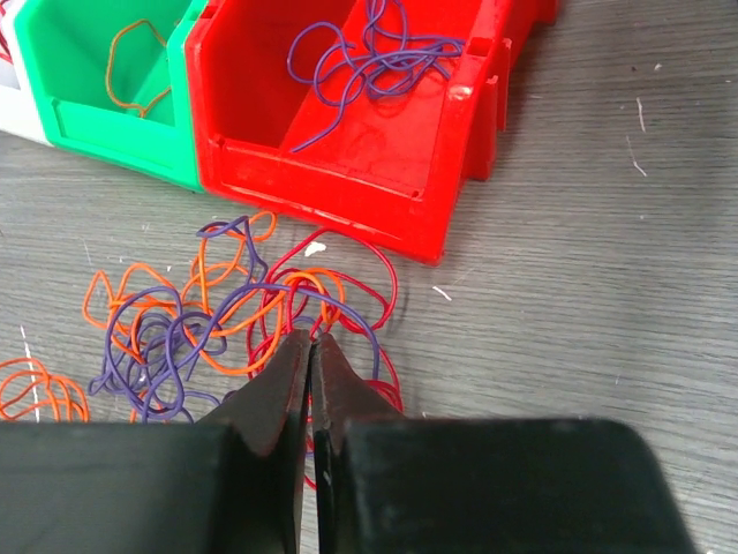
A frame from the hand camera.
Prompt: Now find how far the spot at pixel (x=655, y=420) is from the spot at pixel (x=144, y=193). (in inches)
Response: Straight line: 10.7 in.

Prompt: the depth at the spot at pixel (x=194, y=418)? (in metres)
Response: Its depth is about 0.224 m.

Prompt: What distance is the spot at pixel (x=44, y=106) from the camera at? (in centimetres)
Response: It's roughly 25.9 cm from the lens.

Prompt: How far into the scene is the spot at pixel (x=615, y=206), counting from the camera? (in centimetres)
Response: Approximately 21.4 cm.

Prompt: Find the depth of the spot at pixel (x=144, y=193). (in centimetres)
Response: About 28.2 cm from the camera.

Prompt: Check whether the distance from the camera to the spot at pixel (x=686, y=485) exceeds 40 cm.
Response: nope

